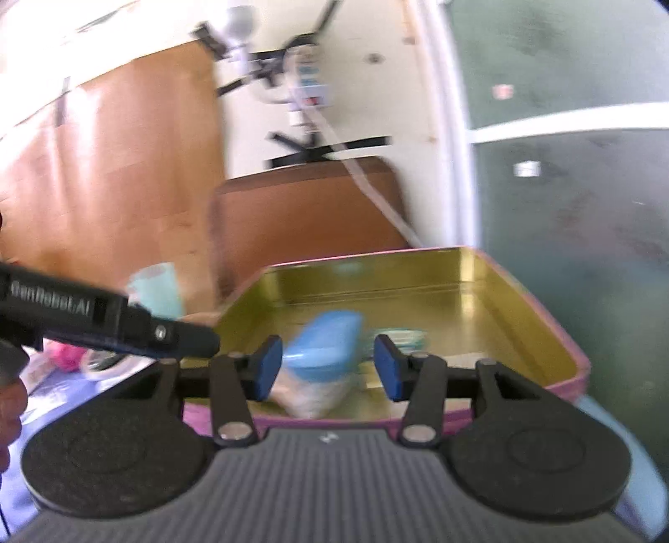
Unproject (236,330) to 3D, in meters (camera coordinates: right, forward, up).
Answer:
(-0.101, 0.336, -0.070)

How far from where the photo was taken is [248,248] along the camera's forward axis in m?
0.546

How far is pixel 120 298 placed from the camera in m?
0.096

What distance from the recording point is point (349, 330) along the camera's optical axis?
27.8cm

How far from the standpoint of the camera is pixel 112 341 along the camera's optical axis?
0.097 m

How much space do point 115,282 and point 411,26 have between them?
2.750ft

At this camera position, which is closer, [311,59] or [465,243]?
[311,59]

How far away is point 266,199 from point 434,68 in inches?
16.11

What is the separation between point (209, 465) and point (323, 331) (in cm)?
24.0

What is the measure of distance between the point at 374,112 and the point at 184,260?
469 millimetres

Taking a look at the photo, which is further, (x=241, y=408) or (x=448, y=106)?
(x=448, y=106)

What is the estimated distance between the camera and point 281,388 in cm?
24.8

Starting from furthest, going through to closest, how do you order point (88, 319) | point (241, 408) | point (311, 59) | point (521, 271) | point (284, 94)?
point (284, 94), point (311, 59), point (521, 271), point (88, 319), point (241, 408)

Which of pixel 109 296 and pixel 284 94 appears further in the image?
pixel 284 94

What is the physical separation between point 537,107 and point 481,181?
19.3cm

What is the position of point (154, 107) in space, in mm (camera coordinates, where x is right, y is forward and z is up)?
(-335, 483, 315)

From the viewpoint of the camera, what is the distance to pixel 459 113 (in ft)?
1.504

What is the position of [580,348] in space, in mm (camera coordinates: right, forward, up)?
(318, 283, -101)

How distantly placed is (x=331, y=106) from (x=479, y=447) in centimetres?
59.3

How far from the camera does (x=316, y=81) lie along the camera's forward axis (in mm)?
483

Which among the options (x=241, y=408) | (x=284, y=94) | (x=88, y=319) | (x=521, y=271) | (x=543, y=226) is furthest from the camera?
(x=284, y=94)

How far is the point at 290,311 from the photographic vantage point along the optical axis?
448 millimetres

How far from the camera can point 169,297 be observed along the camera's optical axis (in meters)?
0.497
